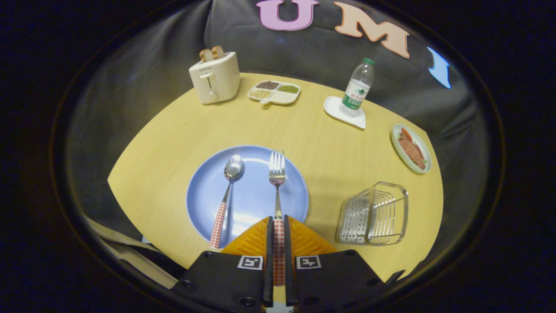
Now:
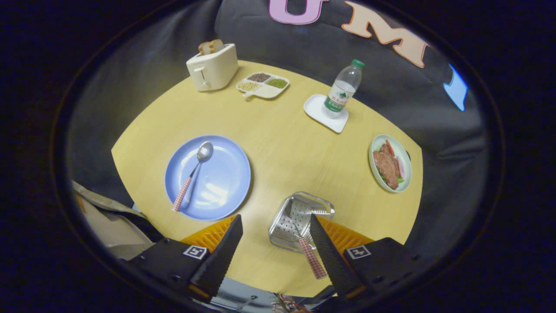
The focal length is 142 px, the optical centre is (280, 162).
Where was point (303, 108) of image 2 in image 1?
[324, 110]
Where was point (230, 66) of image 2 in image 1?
[235, 74]
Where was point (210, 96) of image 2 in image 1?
[220, 108]
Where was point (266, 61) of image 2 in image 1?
[264, 71]
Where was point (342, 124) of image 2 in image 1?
[363, 121]
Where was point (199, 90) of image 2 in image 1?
[204, 103]
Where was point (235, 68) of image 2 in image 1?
[238, 78]
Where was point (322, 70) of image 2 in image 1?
[322, 74]
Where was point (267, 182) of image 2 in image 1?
[319, 188]
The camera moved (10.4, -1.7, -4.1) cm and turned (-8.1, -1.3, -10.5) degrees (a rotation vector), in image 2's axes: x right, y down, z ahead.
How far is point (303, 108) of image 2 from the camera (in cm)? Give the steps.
Same point in image 1: (324, 110)
Lens distortion: too large to triangulate
Estimated depth ≈ 40.8 cm
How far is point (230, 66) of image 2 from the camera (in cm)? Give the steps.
Same point in image 1: (235, 74)
Lens distortion: too large to triangulate
Estimated depth ≈ 38.0 cm
